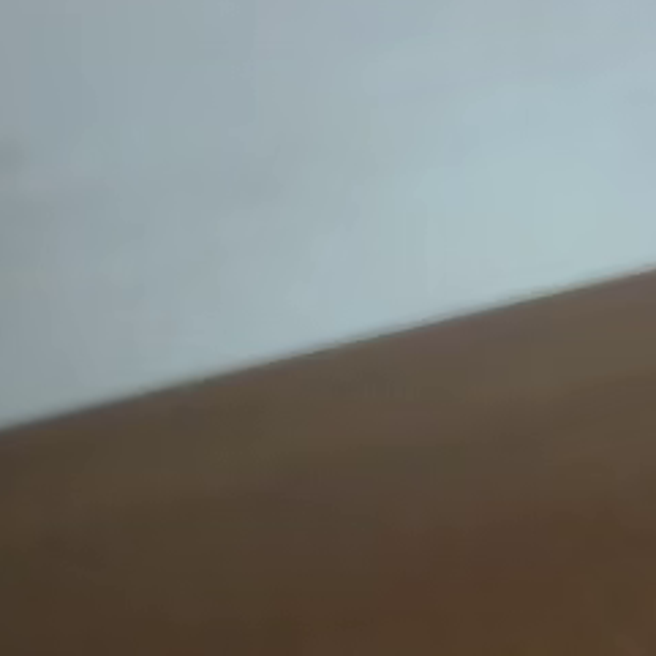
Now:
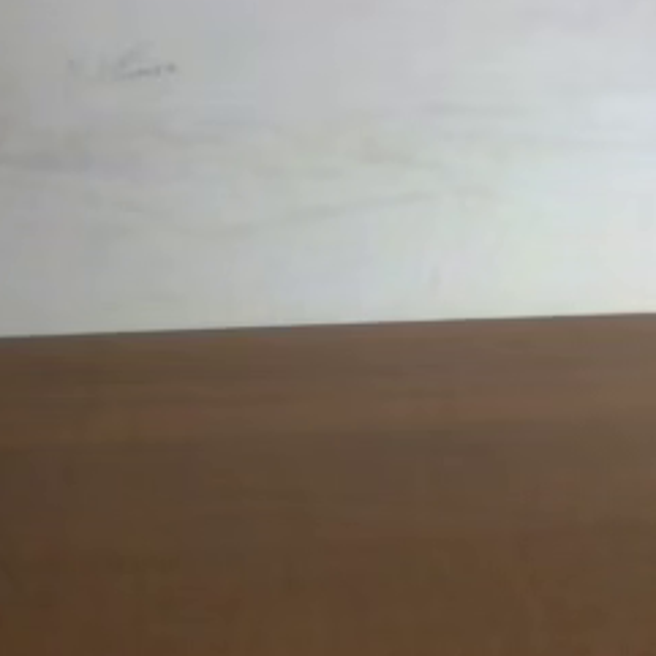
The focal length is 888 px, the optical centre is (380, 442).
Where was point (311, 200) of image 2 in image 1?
[193, 234]
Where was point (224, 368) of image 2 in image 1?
[136, 417]
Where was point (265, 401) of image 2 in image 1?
[179, 442]
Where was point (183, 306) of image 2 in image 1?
[87, 362]
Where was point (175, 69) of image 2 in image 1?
[30, 129]
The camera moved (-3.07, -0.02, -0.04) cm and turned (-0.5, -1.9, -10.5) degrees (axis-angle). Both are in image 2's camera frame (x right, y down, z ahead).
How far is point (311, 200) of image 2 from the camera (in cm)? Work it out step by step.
In image 1: (193, 234)
Lens distortion: small
Without the rotation = (193, 234) rotated by (0.5, 1.9, 10.5) degrees = (264, 199)
Parallax in x = 264 − 311 = -47 px
Pixels from centre = 264 − 380 = -116 px
Depth = (focal length × move right − pixels from centre × move ahead) ÷ parallax = (888 × (-3.07) − (-116) × (-0.04)) ÷ (-47) = (-2726.16 − 4.64) ÷ (-47) = -2730.8 ÷ (-47) = 58.1 cm
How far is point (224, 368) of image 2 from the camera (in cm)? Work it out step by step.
In image 1: (136, 417)
Lens distortion: small
Without the rotation = (136, 417) rotated by (0.5, 1.9, 10.5) degrees = (176, 368)
Parallax in x = 176 − 224 = -48 px
Pixels from centre = 176 − 380 = -204 px
Depth = (focal length × move right − pixels from centre × move ahead) ÷ parallax = (888 × (-3.07) − (-204) × (-0.04)) ÷ (-48) = (-2726.16 − 8.16) ÷ (-48) = -2734.32 ÷ (-48) = 57.0 cm
